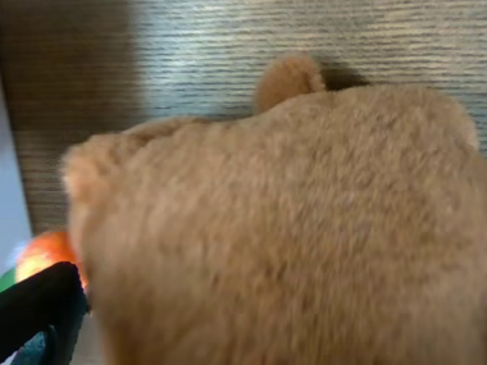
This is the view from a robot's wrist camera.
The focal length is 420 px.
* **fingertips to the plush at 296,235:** 3.2 cm.
